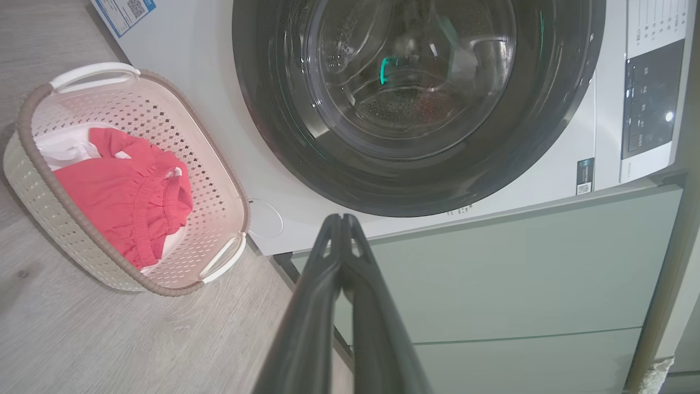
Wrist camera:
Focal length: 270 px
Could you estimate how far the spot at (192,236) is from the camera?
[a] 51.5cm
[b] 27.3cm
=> [a] 51.5cm
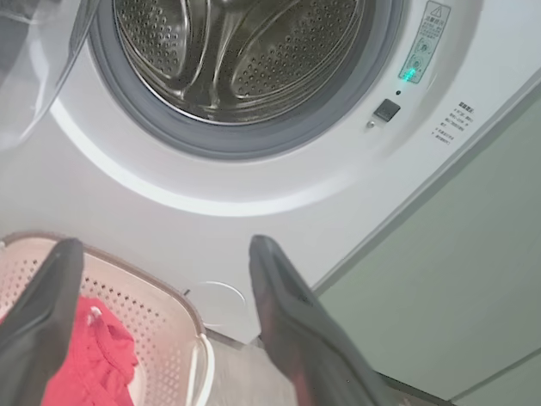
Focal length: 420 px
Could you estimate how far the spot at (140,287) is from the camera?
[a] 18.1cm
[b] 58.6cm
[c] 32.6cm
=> [b] 58.6cm
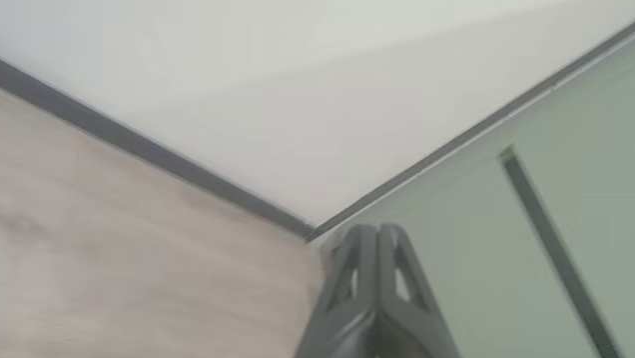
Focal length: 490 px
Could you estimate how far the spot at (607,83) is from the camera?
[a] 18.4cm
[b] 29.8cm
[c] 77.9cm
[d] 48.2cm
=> [c] 77.9cm
